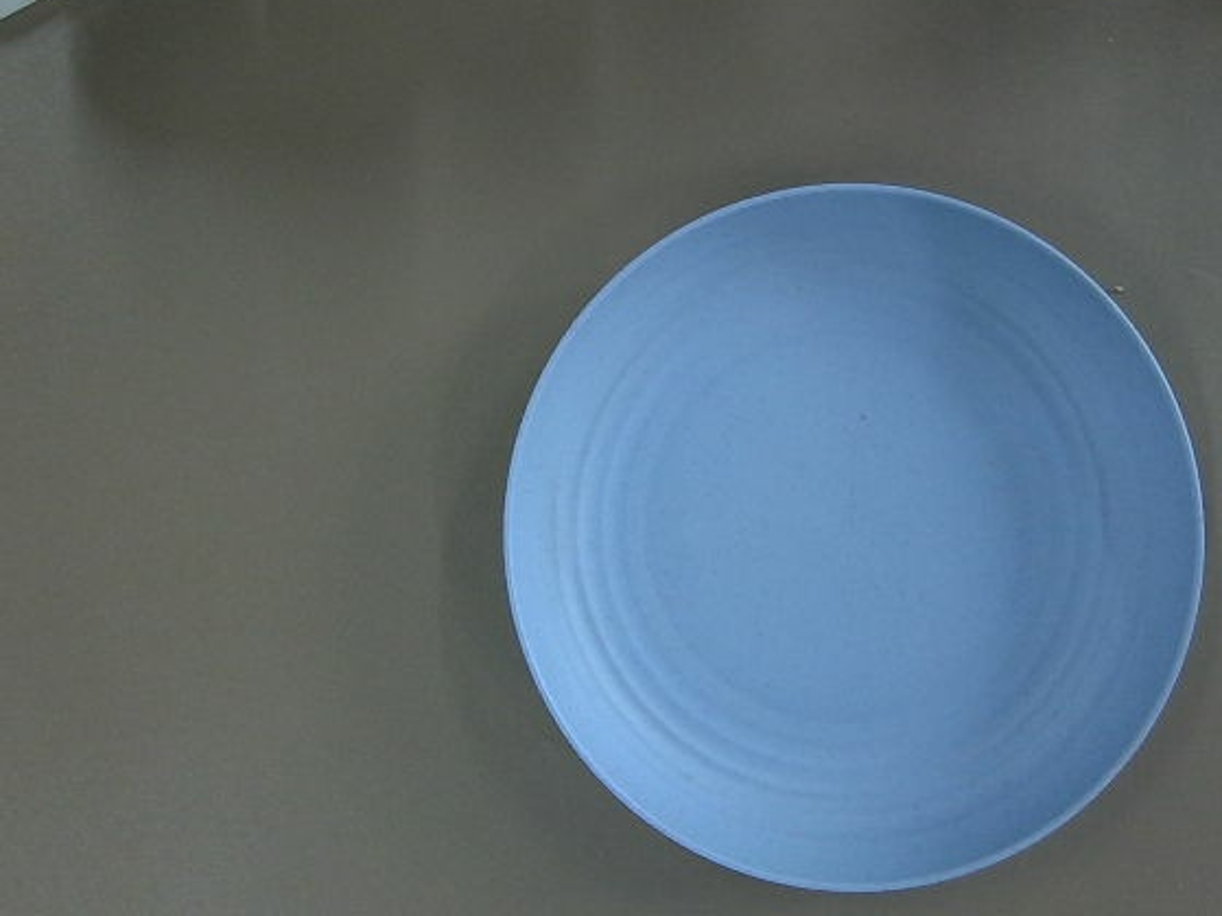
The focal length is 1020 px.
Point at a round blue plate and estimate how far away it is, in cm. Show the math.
Position in the image: (855, 512)
Opposite edges: (506, 537), (1201, 537)
Size in pixels = 1201 - 506 = 695 px
Real size ≈ 22.8 cm
Distance = focal length × real size / size in pixels = 1020 × 22.8 / 695 = 33.5 cm
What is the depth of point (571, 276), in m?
0.36
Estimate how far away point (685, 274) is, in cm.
34.0
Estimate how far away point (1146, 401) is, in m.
0.34
